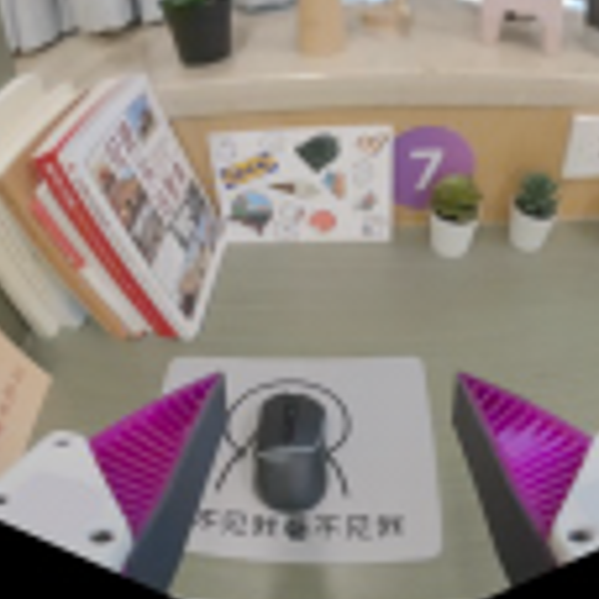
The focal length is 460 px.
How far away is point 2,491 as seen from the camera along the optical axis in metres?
0.080

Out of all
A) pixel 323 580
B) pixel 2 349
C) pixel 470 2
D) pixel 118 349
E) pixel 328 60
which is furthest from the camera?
pixel 470 2

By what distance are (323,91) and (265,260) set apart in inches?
8.33

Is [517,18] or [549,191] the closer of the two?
[549,191]

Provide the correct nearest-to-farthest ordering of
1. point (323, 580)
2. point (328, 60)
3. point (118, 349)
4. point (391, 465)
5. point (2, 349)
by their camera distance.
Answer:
1. point (323, 580)
2. point (391, 465)
3. point (2, 349)
4. point (328, 60)
5. point (118, 349)

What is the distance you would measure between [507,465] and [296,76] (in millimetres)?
431

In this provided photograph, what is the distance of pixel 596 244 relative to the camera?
1.658ft

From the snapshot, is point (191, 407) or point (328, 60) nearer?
point (191, 407)

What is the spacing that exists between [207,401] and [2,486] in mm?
73

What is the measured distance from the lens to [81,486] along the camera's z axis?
0.090 m

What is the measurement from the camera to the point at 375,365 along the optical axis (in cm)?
44.3

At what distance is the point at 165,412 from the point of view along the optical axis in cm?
13.4

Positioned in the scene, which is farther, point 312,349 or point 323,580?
point 312,349

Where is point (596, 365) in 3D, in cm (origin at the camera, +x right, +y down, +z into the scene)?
(29.9, 8.3, 40.0)

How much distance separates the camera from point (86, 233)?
384 millimetres

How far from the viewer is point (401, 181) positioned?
515 millimetres

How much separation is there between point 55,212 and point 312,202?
11.47 inches

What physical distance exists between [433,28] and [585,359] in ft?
1.492

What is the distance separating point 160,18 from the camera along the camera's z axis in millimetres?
649

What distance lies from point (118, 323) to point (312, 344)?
209 mm

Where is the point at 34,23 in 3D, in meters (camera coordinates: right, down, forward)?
(-0.504, -0.466, 0.622)

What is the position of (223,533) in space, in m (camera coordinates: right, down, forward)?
(-0.066, 0.201, 0.348)

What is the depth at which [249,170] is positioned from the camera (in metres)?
0.514
